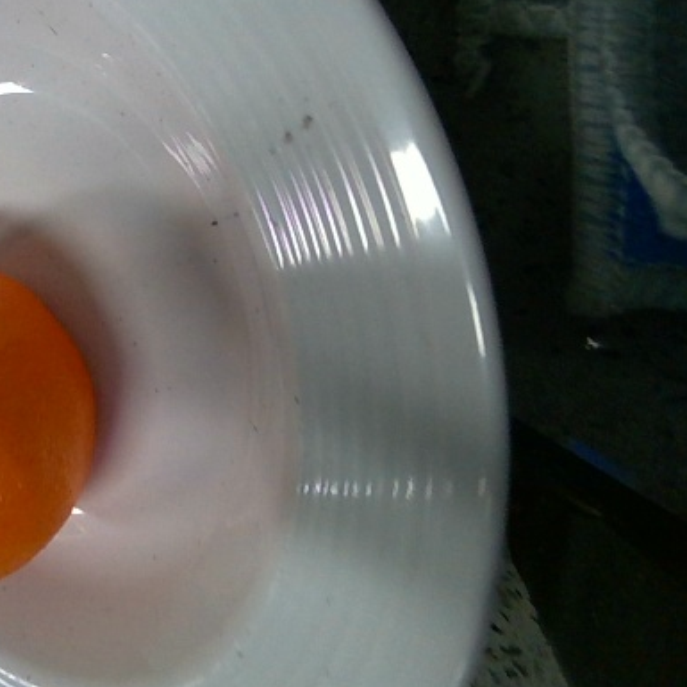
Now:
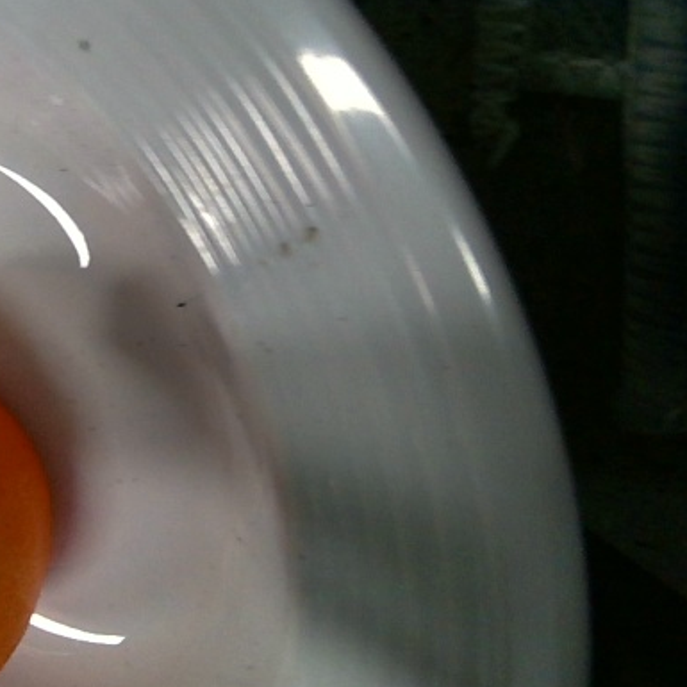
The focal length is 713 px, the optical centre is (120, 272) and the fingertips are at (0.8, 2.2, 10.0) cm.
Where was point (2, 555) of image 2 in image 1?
[53, 435]
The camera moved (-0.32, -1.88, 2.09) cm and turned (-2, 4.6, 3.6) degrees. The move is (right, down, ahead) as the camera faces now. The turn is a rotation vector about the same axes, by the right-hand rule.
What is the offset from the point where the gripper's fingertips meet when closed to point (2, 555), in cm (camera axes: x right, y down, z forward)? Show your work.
Same point in image 1: (53, 435)
Lens distortion: small
With the camera's turn undone = (53, 435) rotated by (2, -4.6, -3.6) degrees = (5, 416)
Shift in y = 416 - 555 = -139 px
Pixels from centre = 416 - 272 = 144 px
Depth = (focal length × move down - pixels from centre × move ahead) / shift = (713 × (-1.88) - 144 × 2.09) / (-139) = (-1340.44 - 300.96) / (-139) = -1641.4 / (-139) = 11.8 cm
Right of the camera = (x - centre x) × depth / focal length = (2 - 120) × 11.8 / 713 = -2.0 cm
Down from the camera = (y - centre y) × depth / focal length = (555 - 272) × 11.8 / 713 = 4.7 cm
Offset = (right, down, depth) - fingertips = (-2.0, 4.7, 11.8) - (0.8, 2.2, 10.0) = (-2.8, 2.5, 1.8) cm
Is that point where the fingertips would close? no
